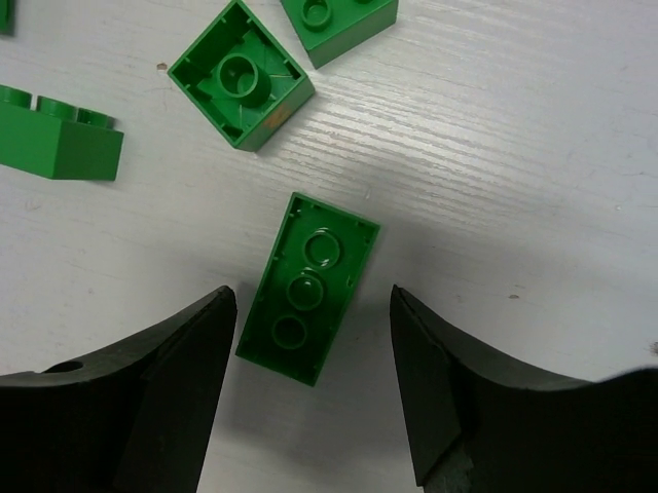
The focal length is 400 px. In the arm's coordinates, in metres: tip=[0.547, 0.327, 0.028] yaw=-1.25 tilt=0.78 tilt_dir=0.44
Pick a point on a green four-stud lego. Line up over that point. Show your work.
Green four-stud lego: at (58, 141)
Where the gripper would land: (312, 297)
Offset right in the image: about -0.074 m
Offset up in the image: about 0.053 m
Image right, in the arm's axes = (cos(yaw), sin(yaw)) = (cos(-1.25), sin(-1.25)) = (0.315, -0.949)
Image up, in the arm's axes = (-sin(yaw), cos(yaw)) = (0.949, 0.315)
Move = offset right * image right + offset up * image up = -0.074 * (0.315, -0.949) + 0.053 * (0.949, 0.315) = (0.027, 0.087) m
Goal = tip + move = (0.547, 0.327) + (0.027, 0.087) = (0.574, 0.414) m
Distance to move = sqrt(0.027^2 + 0.087^2) = 0.091 m
Lined up already (within 0.02 m)? 0.091 >= 0.02, so no
